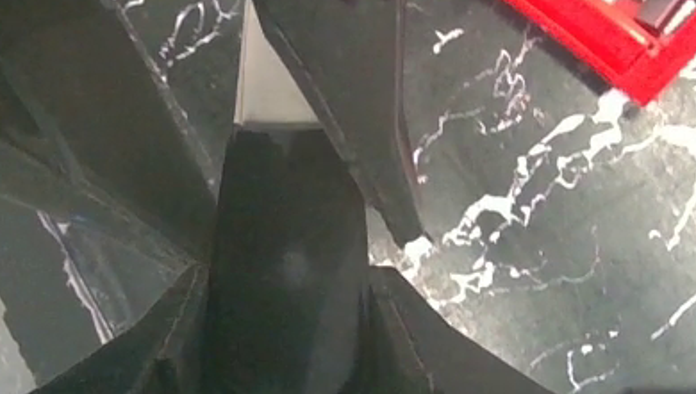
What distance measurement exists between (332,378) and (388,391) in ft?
0.053

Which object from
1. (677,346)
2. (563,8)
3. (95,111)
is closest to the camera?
(95,111)

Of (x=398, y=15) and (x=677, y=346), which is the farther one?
(x=677, y=346)

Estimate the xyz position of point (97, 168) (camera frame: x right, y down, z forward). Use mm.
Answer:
(-43, -5, 130)

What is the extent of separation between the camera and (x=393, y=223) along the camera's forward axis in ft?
0.511

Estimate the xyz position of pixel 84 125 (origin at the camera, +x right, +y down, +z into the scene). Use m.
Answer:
(-0.046, -0.012, 0.131)

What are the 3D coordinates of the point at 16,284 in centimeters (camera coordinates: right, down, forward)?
(-18.6, 4.9, 42.7)

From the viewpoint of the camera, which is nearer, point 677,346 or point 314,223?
point 314,223

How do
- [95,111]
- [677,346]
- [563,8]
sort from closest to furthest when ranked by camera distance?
[95,111], [563,8], [677,346]

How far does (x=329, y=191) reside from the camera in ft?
0.465

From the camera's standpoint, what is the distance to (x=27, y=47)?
12.3cm

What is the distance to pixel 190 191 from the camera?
0.540 feet

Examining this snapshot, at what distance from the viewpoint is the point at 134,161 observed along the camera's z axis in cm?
14.5

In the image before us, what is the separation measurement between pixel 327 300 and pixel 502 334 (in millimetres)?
245

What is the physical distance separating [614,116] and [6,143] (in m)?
0.291

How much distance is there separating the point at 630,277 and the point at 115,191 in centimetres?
27.0

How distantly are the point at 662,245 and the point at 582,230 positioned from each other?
3.3 centimetres

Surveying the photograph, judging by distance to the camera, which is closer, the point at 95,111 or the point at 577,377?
the point at 95,111

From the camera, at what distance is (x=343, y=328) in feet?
0.419

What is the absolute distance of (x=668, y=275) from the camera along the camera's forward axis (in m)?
0.341

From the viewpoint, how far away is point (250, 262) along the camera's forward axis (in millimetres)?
133

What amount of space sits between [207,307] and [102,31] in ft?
0.201

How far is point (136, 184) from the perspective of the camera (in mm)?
143
